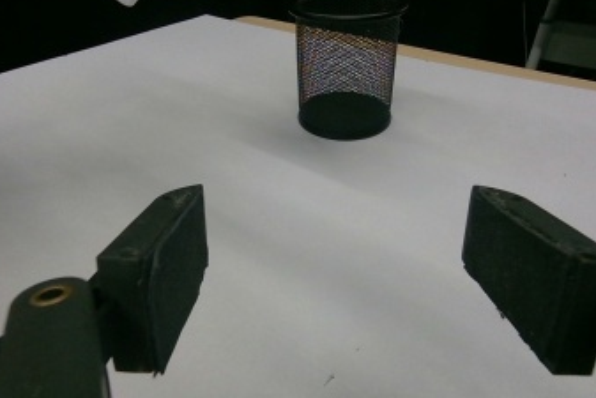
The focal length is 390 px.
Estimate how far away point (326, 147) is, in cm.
31.3
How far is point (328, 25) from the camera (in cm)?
26.5
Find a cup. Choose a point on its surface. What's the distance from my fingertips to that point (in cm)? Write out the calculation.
Where the fingertips would meet: pixel (332, 207), depth ≈ 11.2 cm
Cup: pixel (347, 61), depth ≈ 27.7 cm
Ahead = object depth - fingertip depth = 27.7 - 11.2 = 16.5 cm
Right of the fingertips ≈ 2.4 cm
Down from the fingertips ≈ -9.6 cm
Straight-line distance = √(ahead² + right² + down²) = √(16.5² + 2.4² + (-9.6)²) = 19.2 cm
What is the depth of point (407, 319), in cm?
18.8
